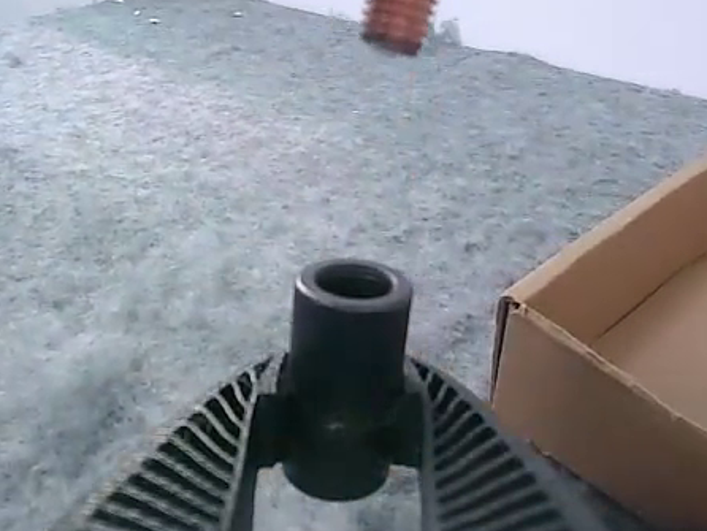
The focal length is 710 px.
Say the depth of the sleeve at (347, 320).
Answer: 0.107 m
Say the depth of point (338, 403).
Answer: 0.112 m
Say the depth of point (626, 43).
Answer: 0.439 m
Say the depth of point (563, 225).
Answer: 0.296 m
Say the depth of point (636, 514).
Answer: 0.169 m
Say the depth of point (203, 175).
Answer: 0.343 m
